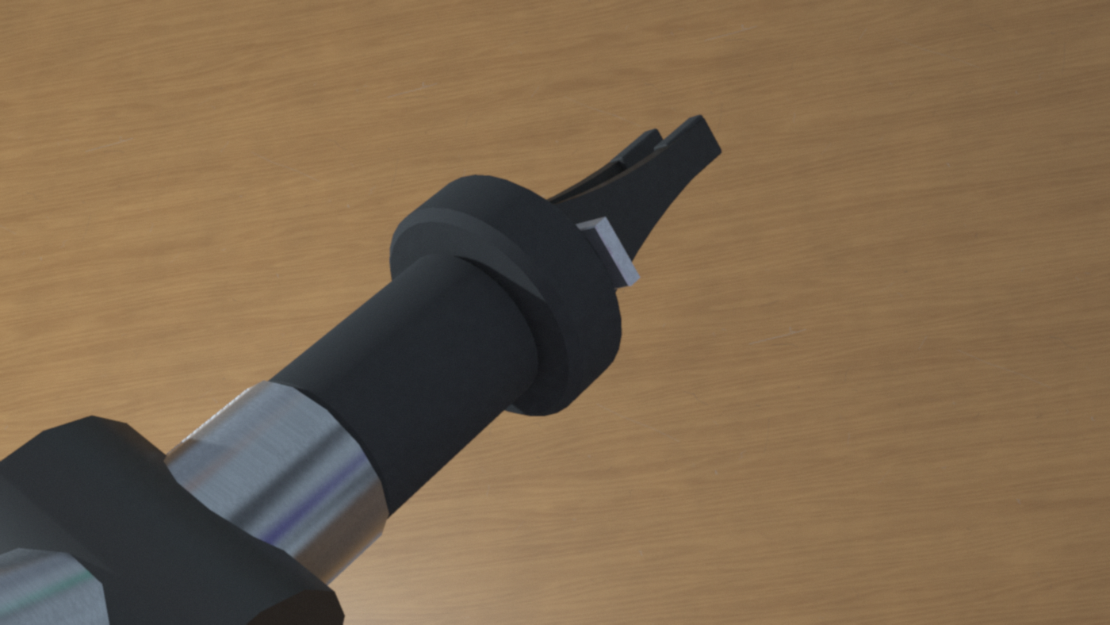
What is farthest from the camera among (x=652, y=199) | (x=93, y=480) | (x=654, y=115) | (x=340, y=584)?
(x=654, y=115)

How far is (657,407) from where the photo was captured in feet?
4.776

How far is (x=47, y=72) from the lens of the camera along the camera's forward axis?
1.722m

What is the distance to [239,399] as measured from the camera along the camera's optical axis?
1.558ft

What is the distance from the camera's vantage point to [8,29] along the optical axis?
1754 mm

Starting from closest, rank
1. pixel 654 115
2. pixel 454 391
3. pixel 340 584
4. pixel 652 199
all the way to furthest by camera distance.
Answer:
1. pixel 454 391
2. pixel 652 199
3. pixel 340 584
4. pixel 654 115

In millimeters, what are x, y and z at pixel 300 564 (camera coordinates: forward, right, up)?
(445, -68, -68)

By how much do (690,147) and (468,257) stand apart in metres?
0.106

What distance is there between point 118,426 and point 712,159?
9.22 inches

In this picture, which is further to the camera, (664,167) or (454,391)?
(664,167)

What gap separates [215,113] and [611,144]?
0.410 m

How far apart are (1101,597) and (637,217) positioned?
35.73 inches

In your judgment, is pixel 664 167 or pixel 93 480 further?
pixel 664 167

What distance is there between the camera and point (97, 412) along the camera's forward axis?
5.115ft

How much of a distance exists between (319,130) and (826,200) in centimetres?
50.4

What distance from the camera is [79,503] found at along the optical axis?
0.427 metres

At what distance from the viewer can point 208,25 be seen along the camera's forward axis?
5.597 ft

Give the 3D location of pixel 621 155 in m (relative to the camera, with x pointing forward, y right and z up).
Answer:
(0.598, 0.024, 0.057)

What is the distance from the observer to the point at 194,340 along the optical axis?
5.146 feet

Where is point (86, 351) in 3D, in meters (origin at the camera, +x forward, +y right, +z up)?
(1.586, -0.450, -0.038)

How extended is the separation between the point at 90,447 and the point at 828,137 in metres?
1.162

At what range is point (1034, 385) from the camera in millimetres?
1400

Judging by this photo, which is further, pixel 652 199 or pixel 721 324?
pixel 721 324
